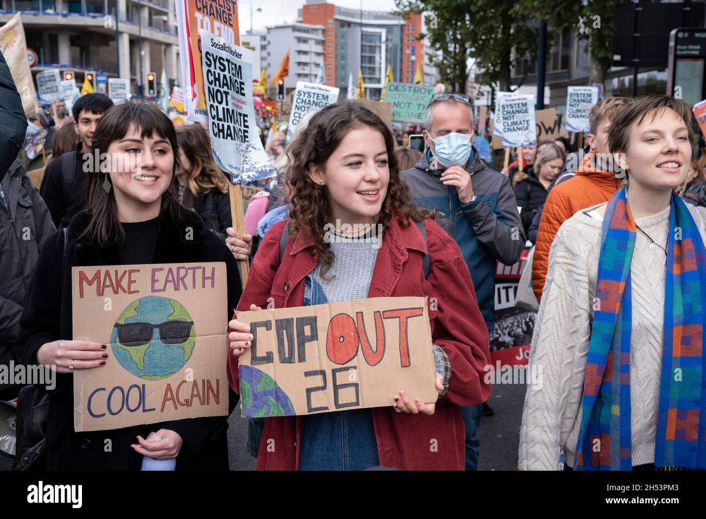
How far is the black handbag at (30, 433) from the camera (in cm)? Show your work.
Edge pixels: (34, 385), (26, 471)
Real span ≈ 34.7 cm
Apparent span = √((34 - 26)² + (471 - 385)²) = 86 px
Focal length ≈ 670 px
Depth = focal length · real span / apparent span = 670 · 34.7 / 86 = 270.3 cm
